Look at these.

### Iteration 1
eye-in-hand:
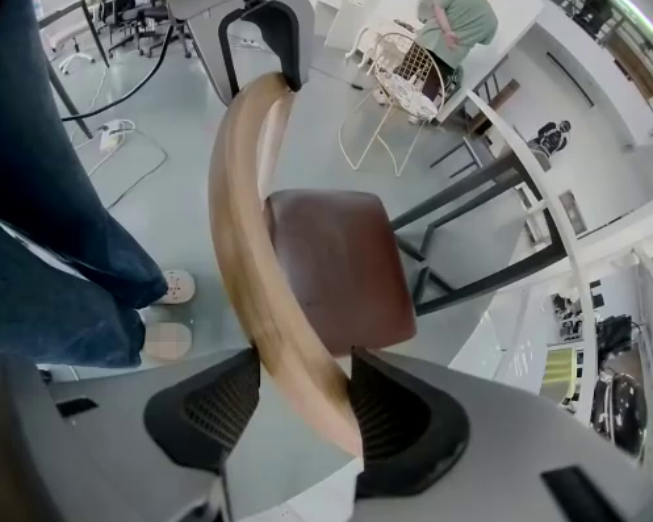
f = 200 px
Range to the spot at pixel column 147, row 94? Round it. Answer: Seen from the camera, the spot at pixel column 147, row 94 lies at a depth of 73 centimeters.
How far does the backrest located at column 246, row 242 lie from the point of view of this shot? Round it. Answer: The z-distance from the camera to the backrest located at column 246, row 242 is 10 centimeters.
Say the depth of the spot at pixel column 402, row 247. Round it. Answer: Measured from the camera, the spot at pixel column 402, row 247 is 109 centimeters away.
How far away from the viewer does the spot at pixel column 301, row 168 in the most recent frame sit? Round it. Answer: Looking through the camera, the spot at pixel column 301, row 168 in the most recent frame is about 103 centimeters away.

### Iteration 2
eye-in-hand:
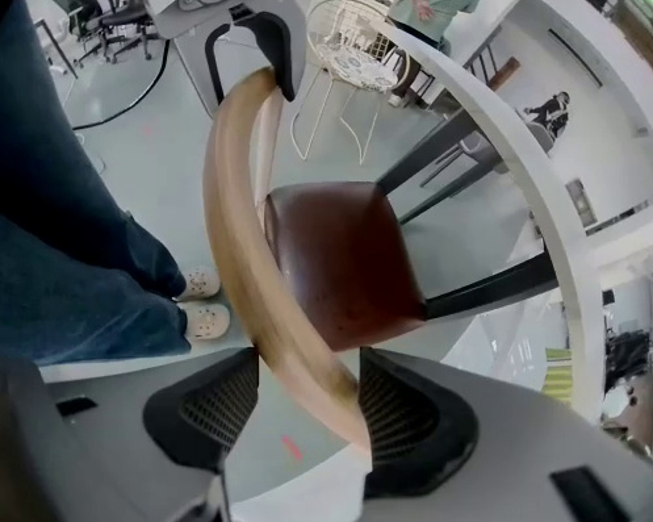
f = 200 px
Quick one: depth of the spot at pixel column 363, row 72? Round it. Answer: The spot at pixel column 363, row 72 is at a depth of 70 centimeters.
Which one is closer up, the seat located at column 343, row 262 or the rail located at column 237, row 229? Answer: Of the seat located at column 343, row 262 and the rail located at column 237, row 229, the one in front from the camera's view is the rail.
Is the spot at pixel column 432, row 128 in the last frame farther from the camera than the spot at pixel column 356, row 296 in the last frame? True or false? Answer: true
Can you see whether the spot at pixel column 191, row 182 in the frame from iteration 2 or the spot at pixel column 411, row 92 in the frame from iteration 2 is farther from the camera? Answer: Between the spot at pixel column 191, row 182 in the frame from iteration 2 and the spot at pixel column 411, row 92 in the frame from iteration 2, the object deeper in the scene is the spot at pixel column 411, row 92 in the frame from iteration 2.
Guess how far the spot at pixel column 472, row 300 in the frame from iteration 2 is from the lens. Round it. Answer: The z-distance from the camera to the spot at pixel column 472, row 300 in the frame from iteration 2 is 34 centimeters.
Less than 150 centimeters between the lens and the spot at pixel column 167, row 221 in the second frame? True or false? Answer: true
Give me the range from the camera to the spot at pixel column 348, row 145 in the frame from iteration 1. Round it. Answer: The scene depth at the spot at pixel column 348, row 145 in the frame from iteration 1 is 124 centimeters.
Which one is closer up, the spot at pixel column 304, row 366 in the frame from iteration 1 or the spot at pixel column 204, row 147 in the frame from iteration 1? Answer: The spot at pixel column 304, row 366 in the frame from iteration 1 and the spot at pixel column 204, row 147 in the frame from iteration 1 differ in depth, and the closer of them is the spot at pixel column 304, row 366 in the frame from iteration 1.
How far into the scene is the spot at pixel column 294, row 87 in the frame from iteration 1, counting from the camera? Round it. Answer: The photo places the spot at pixel column 294, row 87 in the frame from iteration 1 at a depth of 16 centimeters.
